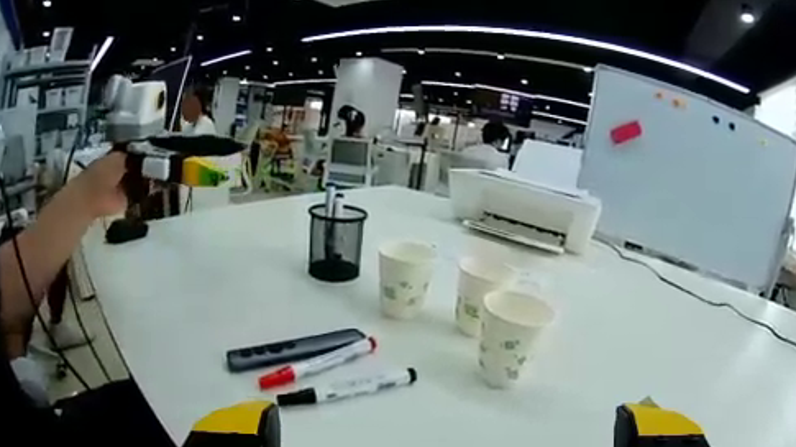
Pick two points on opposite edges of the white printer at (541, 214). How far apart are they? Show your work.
Actual size ≈ 41.6 cm
Edges: (450, 190), (594, 229)
Apparent size = √((594 - 450)² + (229 - 190)²) = 149 px
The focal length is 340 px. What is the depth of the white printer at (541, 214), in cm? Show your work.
Depth = focal length × actual size / apparent size = 340 × 41.6 / 149 = 94.9 cm
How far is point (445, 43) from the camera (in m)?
4.549
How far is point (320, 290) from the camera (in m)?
0.461
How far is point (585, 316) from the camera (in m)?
0.528
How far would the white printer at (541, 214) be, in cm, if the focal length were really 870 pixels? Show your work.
Depth = focal length × actual size / apparent size = 870 × 41.6 / 149 = 242.9 cm
